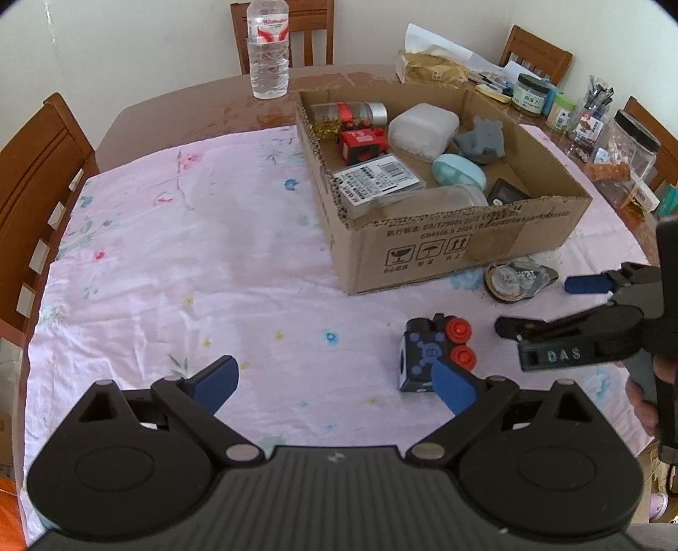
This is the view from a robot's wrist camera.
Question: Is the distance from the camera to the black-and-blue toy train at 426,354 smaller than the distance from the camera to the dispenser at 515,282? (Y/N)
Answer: Y

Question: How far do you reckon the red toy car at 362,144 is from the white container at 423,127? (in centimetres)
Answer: 7.6 cm

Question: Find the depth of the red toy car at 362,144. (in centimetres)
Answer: 29.8 cm

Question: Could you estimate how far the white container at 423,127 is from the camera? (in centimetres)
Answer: 30.6 cm

